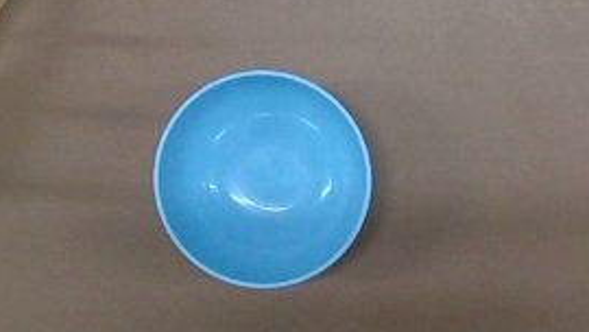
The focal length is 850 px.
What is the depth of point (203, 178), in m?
0.54
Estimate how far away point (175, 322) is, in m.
0.57
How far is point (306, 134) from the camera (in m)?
0.55
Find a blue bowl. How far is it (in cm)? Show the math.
Position in the image: (262, 178)
Endpoints: (185, 102), (341, 258)
Span in pixels = sqrt((341 - 185)^2 + (258 - 102)^2) = 221 px
Actual span ≈ 13.6 cm
Distance = focal length * actual span / span in pixels = 850 * 13.6 / 221 = 52.3 cm
